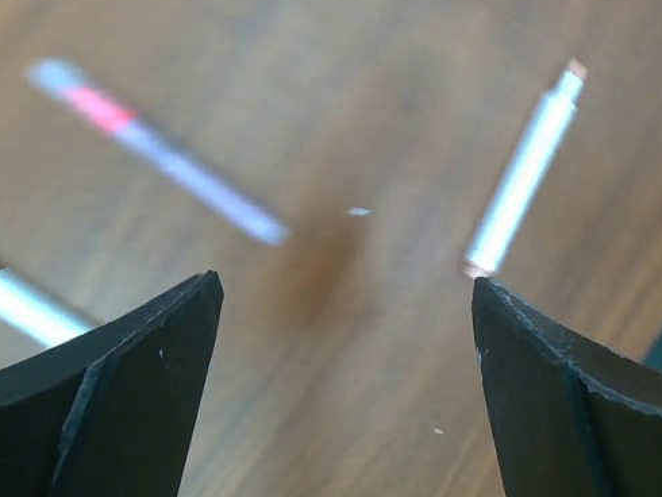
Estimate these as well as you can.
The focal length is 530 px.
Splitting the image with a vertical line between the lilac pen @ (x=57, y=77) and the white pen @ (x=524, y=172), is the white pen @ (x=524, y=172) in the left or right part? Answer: Right
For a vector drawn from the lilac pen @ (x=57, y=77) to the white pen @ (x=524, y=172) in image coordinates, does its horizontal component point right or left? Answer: Right
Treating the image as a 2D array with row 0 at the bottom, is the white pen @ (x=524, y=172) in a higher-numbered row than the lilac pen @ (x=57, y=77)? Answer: No
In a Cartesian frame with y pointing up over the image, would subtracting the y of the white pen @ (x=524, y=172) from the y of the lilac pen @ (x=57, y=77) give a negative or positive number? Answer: Positive
